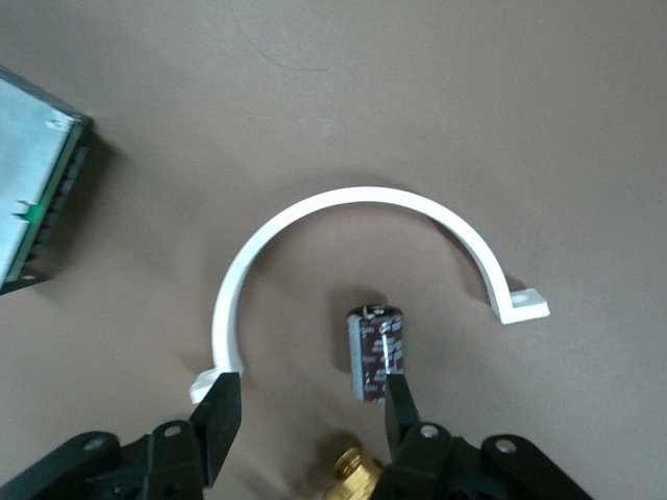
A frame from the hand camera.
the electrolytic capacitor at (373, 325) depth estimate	0.212m
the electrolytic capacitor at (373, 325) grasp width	0.028m
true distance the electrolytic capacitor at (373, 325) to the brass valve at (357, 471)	0.088m
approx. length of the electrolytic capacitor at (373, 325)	0.052m
